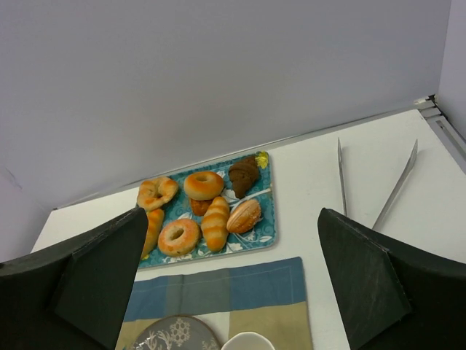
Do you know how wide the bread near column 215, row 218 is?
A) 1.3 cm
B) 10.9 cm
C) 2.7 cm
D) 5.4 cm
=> D
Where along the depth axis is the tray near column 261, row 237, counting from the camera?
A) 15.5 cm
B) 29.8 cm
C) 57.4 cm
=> C
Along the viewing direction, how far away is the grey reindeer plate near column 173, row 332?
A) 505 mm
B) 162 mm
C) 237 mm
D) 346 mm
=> A
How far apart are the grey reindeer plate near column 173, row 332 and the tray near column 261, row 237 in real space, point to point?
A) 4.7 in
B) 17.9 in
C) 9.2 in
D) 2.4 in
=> C
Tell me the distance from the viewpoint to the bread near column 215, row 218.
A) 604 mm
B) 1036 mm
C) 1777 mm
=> A
